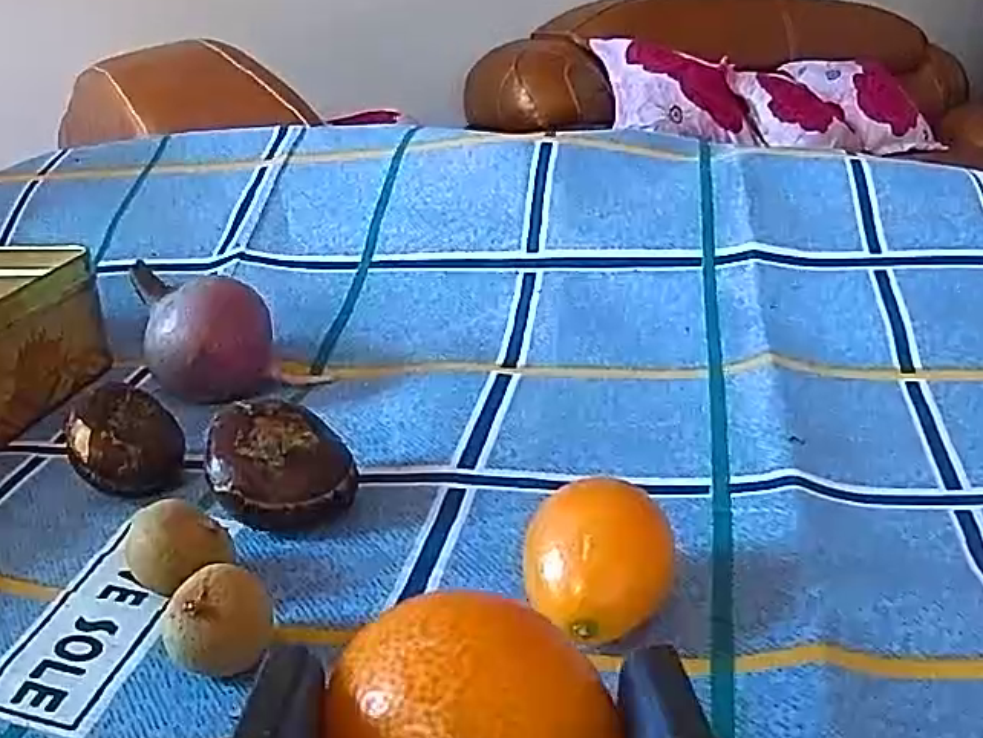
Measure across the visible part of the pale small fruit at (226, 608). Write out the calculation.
Physical span: about 2.6 cm
Edges: (192, 670), (248, 571)
Apparent span = sqrt((248 - 192)^2 + (670 - 571)^2) = 114 px
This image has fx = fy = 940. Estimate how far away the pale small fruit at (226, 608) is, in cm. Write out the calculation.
Depth = focal length * physical span / apparent span = 940 * 2.6 / 114 = 21.4 cm
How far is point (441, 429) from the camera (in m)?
0.316
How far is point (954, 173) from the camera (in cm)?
40.7
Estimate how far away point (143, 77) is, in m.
1.431
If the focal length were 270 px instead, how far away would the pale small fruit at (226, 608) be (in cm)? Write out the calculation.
Depth = focal length * physical span / apparent span = 270 * 2.6 / 114 = 6.2 cm
